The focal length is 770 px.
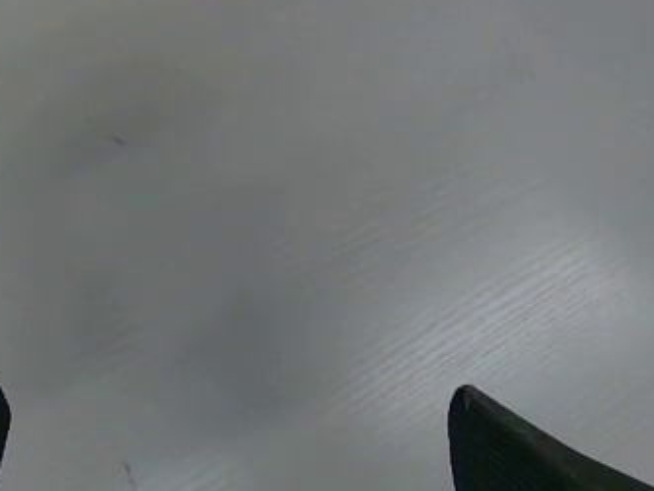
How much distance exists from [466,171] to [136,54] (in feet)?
0.461

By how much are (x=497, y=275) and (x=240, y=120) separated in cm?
12.9

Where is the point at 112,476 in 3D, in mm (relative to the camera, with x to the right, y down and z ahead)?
(-80, 86, 277)

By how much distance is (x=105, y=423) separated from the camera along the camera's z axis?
275mm

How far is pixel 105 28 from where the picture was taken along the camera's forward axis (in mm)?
269

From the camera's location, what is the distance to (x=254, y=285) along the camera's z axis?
29.5 cm

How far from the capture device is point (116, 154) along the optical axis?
27.2 centimetres

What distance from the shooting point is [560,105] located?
34.3 centimetres

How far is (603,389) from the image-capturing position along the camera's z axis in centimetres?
36.2

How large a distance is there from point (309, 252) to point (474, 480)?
0.179m

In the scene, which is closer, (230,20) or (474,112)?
(230,20)

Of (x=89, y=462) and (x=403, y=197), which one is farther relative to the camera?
(x=403, y=197)

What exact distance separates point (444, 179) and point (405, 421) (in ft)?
0.332

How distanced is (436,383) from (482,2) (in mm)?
156

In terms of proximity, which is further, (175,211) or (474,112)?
(474,112)

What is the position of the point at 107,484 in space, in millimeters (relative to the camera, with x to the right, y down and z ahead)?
(-82, 89, 276)

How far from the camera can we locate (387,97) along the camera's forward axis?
12.28 inches

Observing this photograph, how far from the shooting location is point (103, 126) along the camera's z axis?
10.64 inches

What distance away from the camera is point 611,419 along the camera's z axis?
0.364 meters

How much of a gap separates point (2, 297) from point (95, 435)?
0.199 feet

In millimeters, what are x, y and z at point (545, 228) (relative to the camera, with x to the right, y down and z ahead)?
(93, -6, 344)
